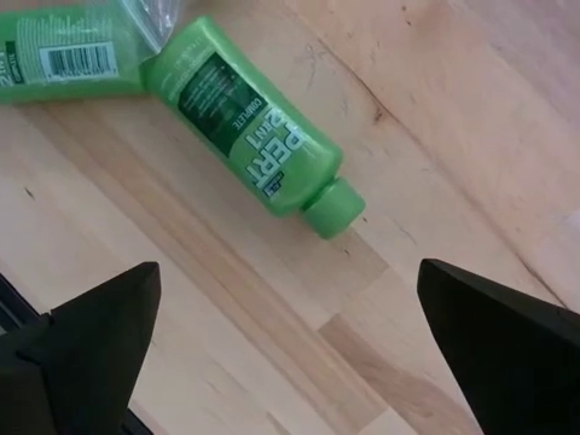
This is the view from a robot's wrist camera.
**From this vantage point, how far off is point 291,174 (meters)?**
0.148 meters

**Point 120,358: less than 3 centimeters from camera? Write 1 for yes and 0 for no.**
0

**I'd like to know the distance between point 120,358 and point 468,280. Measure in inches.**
3.1 inches

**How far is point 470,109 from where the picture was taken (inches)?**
6.5 inches

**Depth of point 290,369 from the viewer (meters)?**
0.183 meters

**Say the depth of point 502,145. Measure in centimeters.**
16.7 centimeters

